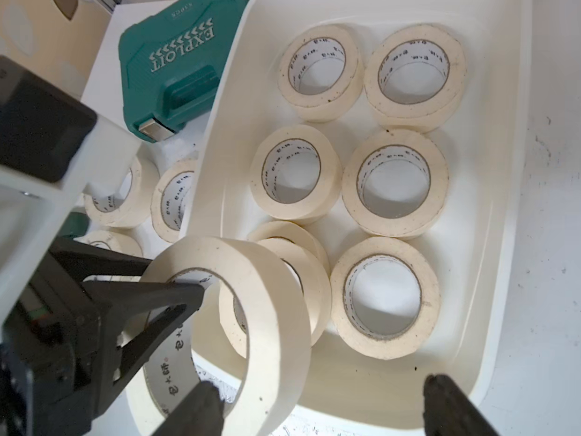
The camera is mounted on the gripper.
Operator: Depth reading at the green case? Give it in cm.
Robot: 48.9 cm
Operator: Depth reading at the art tape roll near (417, 45)? Give it in cm.
Robot: 37.9 cm
Operator: how wide the art tape roll near (417, 45) is? Give it in cm.
Robot: 11.1 cm
Operator: What's the length of the vector from the art tape roll near (417, 45) to the green case near (174, 48)? Give it in cm.
Robot: 36.3 cm
